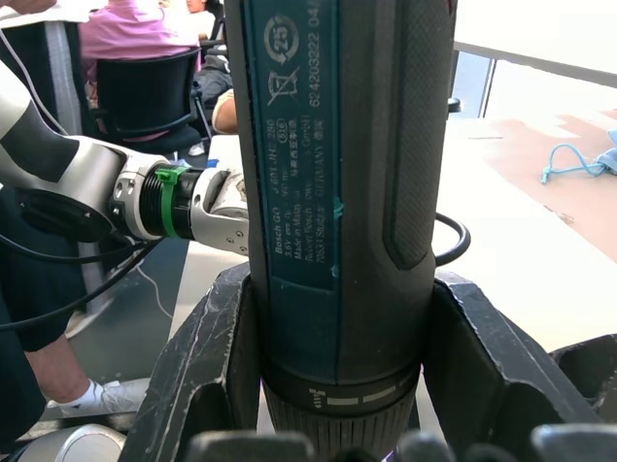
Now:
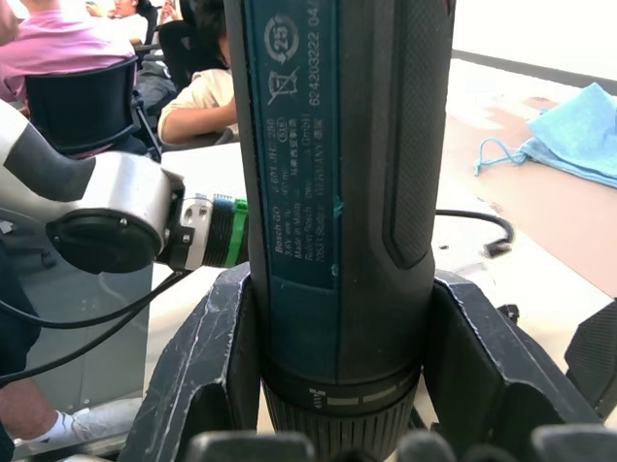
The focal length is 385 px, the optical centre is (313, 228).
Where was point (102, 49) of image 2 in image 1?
[169, 39]
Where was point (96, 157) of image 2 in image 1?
moved
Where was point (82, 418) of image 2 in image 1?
[111, 390]
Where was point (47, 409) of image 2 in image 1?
[80, 375]
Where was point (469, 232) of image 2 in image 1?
[533, 241]
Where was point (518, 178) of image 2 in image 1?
[593, 189]
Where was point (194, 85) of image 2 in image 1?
hidden
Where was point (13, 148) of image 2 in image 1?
moved
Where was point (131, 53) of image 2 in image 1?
[196, 45]
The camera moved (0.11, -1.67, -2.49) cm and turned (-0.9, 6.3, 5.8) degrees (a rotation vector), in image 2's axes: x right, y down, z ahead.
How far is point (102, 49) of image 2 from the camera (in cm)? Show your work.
Same point in image 1: (169, 39)
Lens distortion: small
Corrected for the turn = (169, 39) rotated by (0.9, -6.3, -5.8) degrees = (97, 40)
Shift in y = 40 - 49 = -9 px, too small to triangulate
Depth by eye: about 119.9 cm
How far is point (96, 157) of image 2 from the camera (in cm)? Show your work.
Same point in image 1: it moved, so can't triangulate
Depth by eye: about 25.7 cm
